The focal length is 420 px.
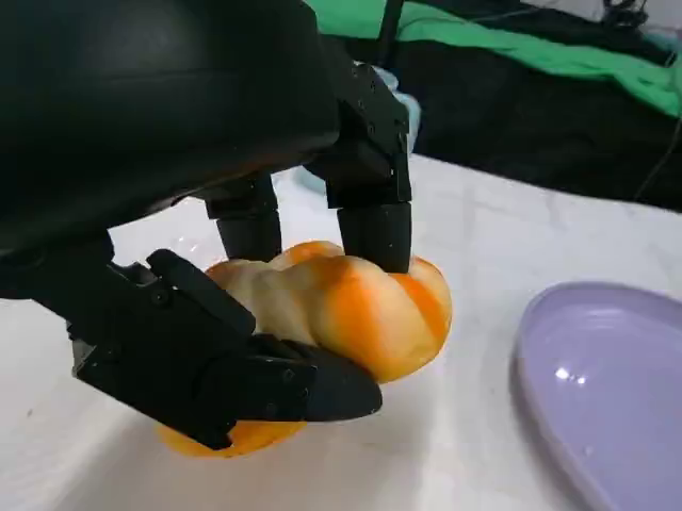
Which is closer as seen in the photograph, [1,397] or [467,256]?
[1,397]

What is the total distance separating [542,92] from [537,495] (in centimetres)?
58.9

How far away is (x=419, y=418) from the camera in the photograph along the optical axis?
0.673ft

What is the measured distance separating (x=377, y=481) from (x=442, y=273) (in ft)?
0.55

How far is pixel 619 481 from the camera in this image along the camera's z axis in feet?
0.63

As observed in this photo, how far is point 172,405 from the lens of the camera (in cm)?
8.0

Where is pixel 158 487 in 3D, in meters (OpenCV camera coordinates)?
(-0.072, 0.089, 0.160)

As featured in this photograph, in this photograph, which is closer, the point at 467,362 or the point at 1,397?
the point at 1,397

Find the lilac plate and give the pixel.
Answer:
(618,384)

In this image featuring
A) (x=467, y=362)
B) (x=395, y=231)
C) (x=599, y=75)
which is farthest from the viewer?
(x=599, y=75)

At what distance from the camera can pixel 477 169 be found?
66.0cm

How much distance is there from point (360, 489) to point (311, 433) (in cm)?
3.2

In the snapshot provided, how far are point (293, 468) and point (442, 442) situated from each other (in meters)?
0.07

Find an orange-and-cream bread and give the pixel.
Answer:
(362, 309)

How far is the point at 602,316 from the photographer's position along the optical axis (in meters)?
0.27

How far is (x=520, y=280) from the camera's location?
31.9 cm

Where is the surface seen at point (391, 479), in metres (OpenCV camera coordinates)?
(0.019, 0.096, 0.178)

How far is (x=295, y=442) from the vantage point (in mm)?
185

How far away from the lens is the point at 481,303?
0.29 metres
